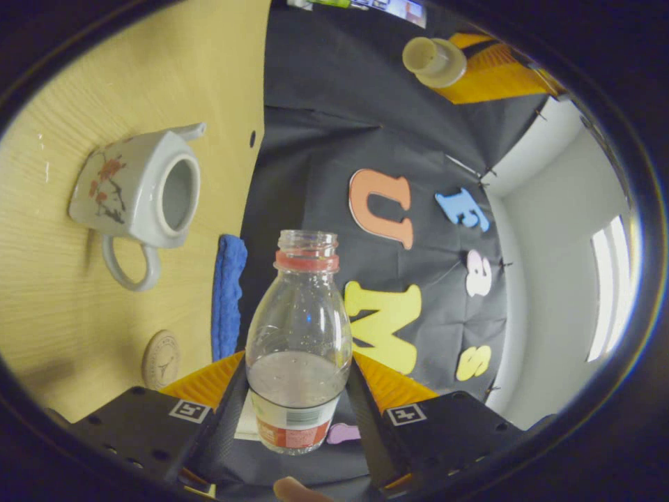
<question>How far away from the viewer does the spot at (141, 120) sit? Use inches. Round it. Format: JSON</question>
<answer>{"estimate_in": 4}</answer>
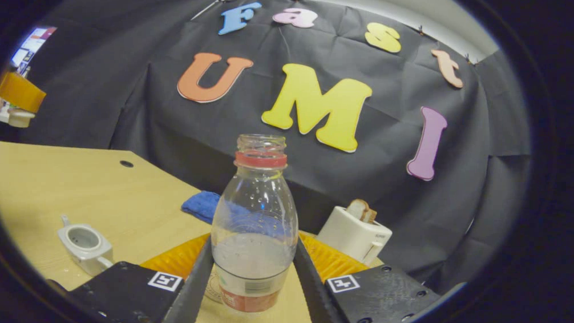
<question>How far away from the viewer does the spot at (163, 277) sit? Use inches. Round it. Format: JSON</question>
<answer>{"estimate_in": 2}</answer>
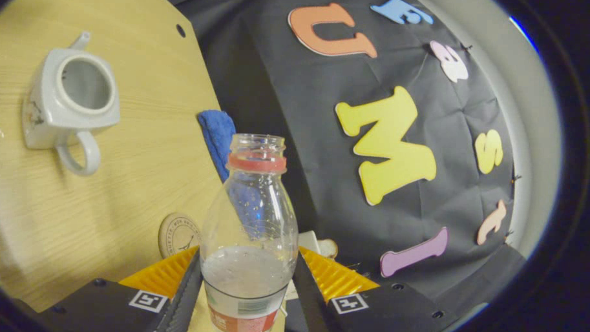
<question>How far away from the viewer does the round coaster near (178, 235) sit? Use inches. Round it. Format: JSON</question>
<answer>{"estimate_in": 8}</answer>
